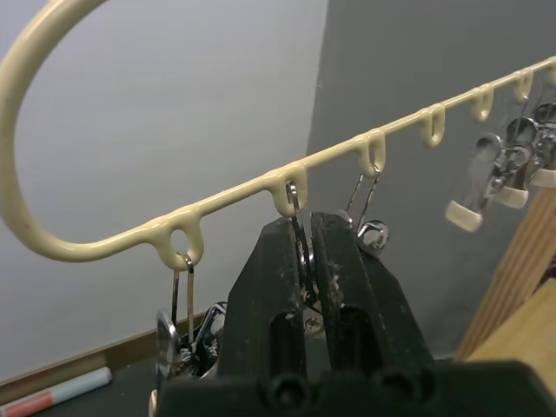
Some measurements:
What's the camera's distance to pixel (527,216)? ~417 mm
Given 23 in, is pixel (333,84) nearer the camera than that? nope
